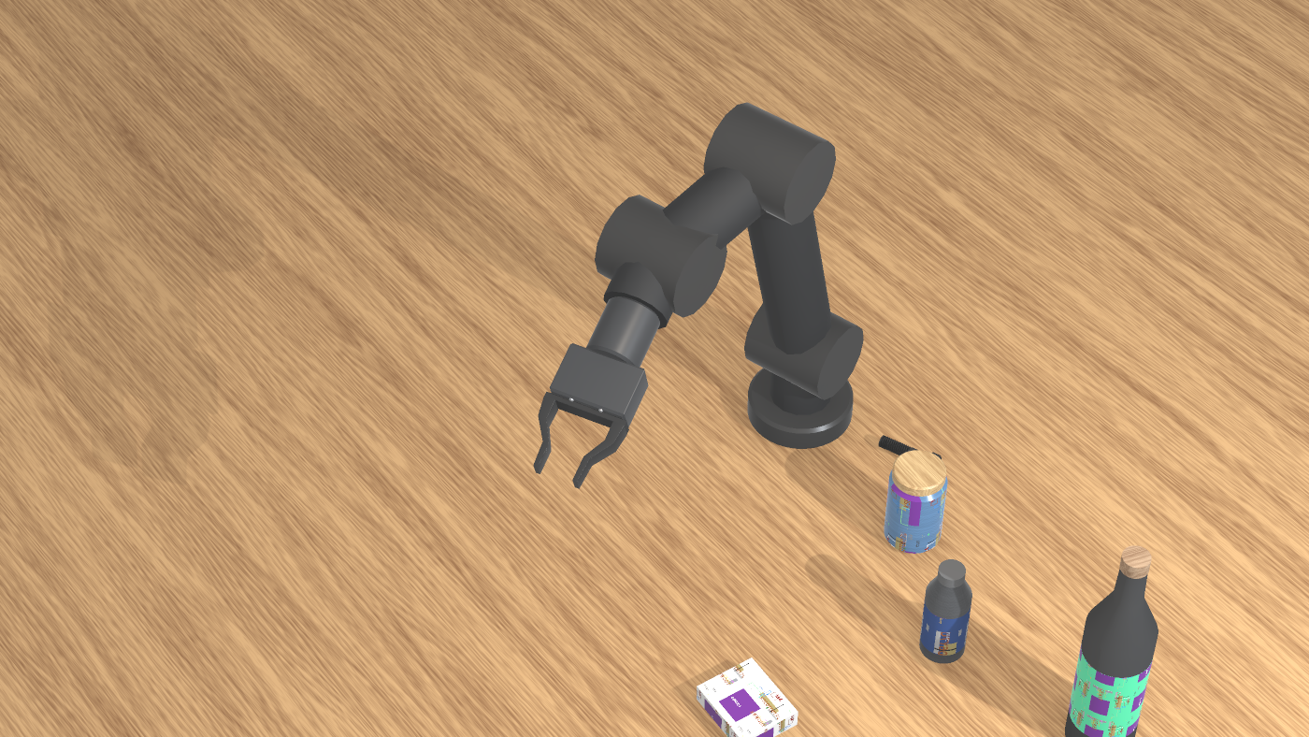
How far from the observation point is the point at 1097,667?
2739 mm

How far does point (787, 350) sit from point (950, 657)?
0.412m

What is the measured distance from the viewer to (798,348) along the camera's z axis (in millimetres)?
3061

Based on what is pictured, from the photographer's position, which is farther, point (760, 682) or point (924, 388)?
point (924, 388)

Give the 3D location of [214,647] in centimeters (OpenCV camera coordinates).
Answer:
(-49.6, 31.5, 294.9)

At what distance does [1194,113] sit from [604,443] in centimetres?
126.1

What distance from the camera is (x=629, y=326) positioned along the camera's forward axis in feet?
9.066

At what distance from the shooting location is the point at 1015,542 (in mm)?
3062

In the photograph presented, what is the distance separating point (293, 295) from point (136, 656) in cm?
59.6

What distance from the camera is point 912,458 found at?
2.998 meters

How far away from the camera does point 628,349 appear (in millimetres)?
2758

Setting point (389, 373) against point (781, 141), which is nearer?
point (781, 141)

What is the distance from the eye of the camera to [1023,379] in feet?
10.658

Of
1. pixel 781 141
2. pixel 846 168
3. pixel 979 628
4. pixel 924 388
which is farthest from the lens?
pixel 846 168

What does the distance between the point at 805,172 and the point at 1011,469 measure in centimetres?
56.2

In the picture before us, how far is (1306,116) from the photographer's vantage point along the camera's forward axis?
360.3 cm

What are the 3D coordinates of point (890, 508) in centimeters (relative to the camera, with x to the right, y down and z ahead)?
(27.2, 16.1, 301.5)
